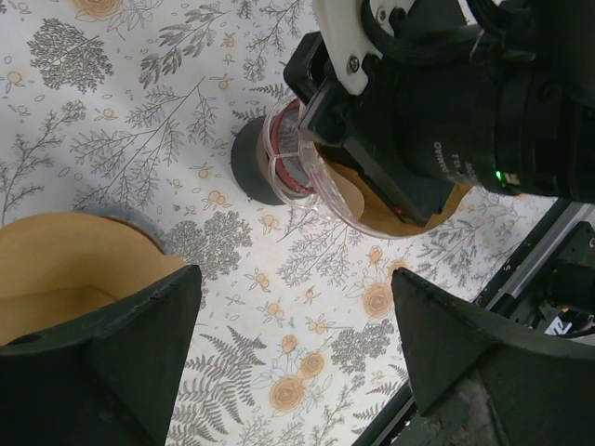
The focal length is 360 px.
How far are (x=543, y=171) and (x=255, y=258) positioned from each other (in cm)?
29.8

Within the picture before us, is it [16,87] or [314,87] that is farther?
[16,87]

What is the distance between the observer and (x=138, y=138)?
32.9 cm

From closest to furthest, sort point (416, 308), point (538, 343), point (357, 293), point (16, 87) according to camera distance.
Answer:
point (538, 343) → point (416, 308) → point (16, 87) → point (357, 293)

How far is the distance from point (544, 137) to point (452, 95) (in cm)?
3.0

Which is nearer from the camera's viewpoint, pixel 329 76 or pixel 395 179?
pixel 329 76

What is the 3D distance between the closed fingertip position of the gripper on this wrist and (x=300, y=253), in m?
0.241

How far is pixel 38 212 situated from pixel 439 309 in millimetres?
337

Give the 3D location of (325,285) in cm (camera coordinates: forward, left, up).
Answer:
(40.4, -3.0, -6.6)

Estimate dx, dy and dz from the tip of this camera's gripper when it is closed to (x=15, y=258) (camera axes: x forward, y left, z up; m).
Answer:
(0.017, 0.129, 0.004)

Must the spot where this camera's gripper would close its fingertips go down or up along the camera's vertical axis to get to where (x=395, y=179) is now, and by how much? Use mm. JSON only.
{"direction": "up", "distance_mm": 38}

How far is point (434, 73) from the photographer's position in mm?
118

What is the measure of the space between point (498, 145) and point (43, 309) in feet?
0.777

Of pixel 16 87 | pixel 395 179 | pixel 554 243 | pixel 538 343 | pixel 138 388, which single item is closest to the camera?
pixel 538 343

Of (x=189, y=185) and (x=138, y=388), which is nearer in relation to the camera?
(x=138, y=388)

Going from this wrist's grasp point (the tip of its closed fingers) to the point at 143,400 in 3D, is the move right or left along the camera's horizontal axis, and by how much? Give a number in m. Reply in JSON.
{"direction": "left", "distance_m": 0.039}

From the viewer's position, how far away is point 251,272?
374mm

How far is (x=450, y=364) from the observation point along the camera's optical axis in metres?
0.090

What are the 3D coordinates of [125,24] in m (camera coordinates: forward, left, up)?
(0.319, 0.155, 0.180)

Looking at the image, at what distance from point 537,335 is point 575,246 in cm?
56.4

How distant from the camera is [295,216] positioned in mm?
386

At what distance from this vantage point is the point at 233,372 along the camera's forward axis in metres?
0.375

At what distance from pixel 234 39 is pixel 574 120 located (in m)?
0.330

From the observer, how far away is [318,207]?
0.393 meters

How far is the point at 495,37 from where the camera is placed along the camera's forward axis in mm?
100

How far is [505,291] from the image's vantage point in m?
0.497

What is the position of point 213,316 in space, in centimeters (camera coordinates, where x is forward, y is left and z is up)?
(36.4, 8.6, -9.0)
